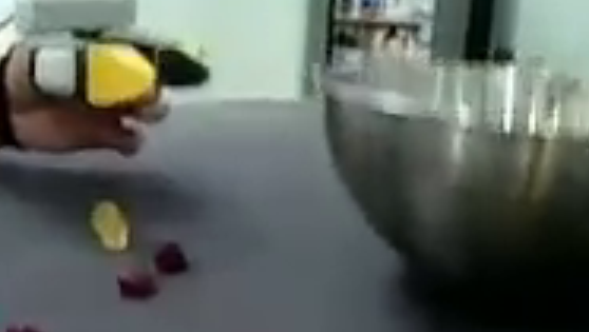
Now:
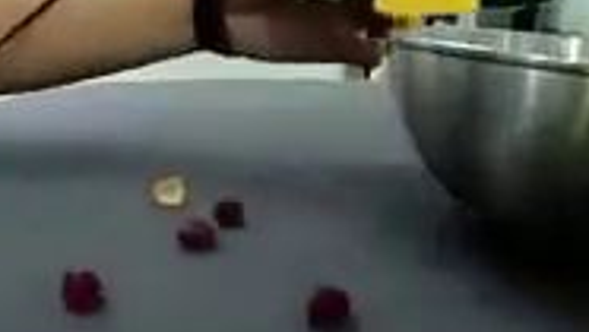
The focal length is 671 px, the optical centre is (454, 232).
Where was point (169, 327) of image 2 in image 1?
out of view
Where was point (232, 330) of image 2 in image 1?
out of view
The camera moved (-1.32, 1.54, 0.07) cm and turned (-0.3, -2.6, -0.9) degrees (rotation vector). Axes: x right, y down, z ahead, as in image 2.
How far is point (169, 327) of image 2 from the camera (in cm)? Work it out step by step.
Match in image 1: out of view, so can't triangulate
Depth ≈ 19.5 cm
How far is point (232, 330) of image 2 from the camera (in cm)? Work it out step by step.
Match in image 1: out of view, so can't triangulate
Depth ≈ 19.9 cm
